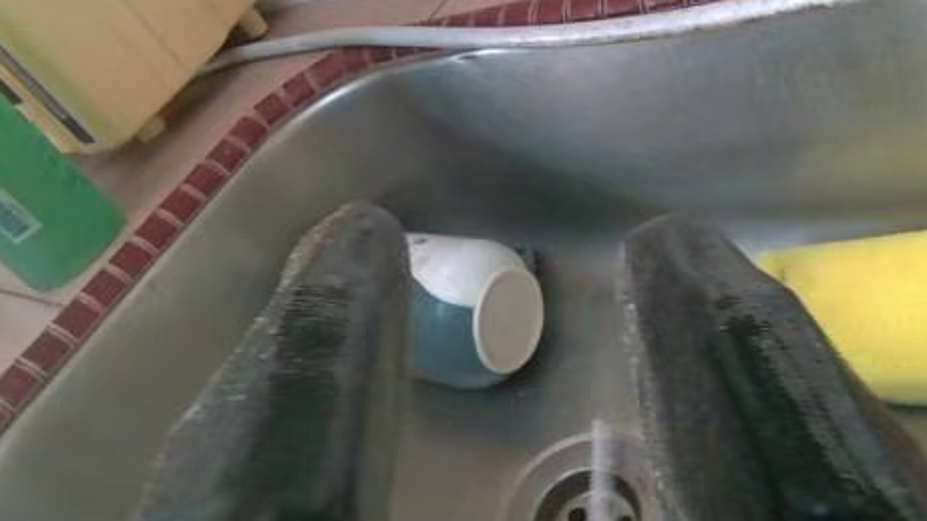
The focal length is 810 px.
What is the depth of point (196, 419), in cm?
6.5
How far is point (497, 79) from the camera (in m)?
0.387
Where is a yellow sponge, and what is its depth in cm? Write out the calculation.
Pixel: (911, 306)
Opposite edges: (876, 238), (896, 400)
Apparent size = √((896 - 876)² + (400 - 238)²) = 163 px
Actual size ≈ 6.5 cm
Depth = focal length · actual size / apparent size = 810 · 6.5 / 163 = 32.3 cm
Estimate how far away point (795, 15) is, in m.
0.278
